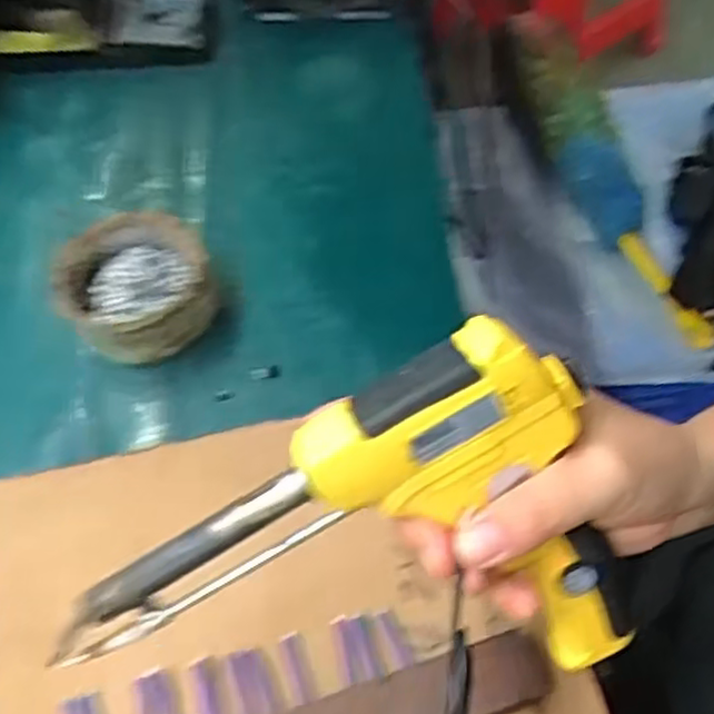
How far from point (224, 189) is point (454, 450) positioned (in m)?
0.35

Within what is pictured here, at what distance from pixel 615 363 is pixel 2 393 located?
621 millimetres

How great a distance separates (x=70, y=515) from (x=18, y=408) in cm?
10.4

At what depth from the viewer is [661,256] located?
0.91 m

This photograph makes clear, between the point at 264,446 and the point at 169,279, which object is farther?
the point at 169,279

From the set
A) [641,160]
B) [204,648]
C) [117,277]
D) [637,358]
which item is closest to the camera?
[204,648]

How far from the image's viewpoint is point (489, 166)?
3.353ft

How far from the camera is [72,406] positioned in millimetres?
455

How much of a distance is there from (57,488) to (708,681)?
1.114 feet

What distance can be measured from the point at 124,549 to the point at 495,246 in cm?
65.3

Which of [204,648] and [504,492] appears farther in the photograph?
[204,648]

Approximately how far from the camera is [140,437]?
439mm

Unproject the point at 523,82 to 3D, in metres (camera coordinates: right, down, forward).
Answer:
(0.226, -0.369, 1.061)

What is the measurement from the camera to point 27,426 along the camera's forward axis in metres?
0.45

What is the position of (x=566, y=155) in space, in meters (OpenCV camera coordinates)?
(0.268, -0.256, 0.989)

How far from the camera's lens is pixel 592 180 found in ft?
3.21

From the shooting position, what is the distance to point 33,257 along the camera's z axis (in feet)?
1.73

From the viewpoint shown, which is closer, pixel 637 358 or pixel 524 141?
pixel 637 358

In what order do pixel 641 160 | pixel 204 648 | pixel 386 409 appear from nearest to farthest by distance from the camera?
pixel 386 409 < pixel 204 648 < pixel 641 160

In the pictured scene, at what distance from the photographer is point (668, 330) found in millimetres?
849

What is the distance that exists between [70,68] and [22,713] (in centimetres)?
46.8

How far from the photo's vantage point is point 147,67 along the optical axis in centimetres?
62.3

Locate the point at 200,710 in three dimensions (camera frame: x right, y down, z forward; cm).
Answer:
(-6.7, 15.2, 33.9)
